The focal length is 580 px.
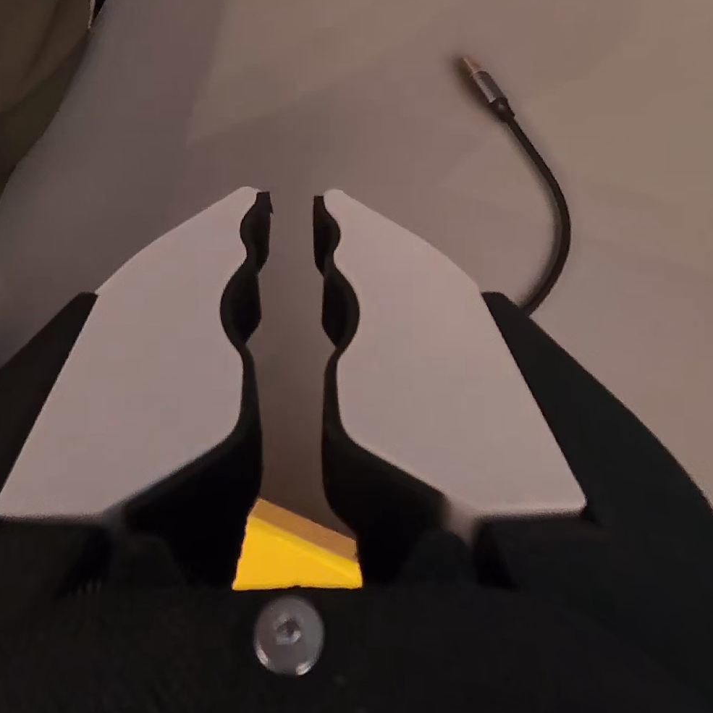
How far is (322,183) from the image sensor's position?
0.32 m

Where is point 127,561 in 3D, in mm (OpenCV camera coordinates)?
(-24, 20, 62)

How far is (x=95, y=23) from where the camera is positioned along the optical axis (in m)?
0.33

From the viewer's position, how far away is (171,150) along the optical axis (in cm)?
32.3

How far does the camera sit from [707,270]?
0.32 m

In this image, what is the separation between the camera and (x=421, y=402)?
0.265ft

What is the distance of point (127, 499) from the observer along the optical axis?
6.8 cm

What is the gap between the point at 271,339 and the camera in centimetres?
31.7

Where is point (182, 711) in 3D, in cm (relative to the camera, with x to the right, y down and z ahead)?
(-1.4, 2.7, 5.2)

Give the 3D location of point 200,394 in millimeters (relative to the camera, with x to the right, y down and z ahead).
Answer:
(-21, 4, 79)

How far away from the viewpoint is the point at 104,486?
69mm

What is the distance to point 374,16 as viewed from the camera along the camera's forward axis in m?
0.33
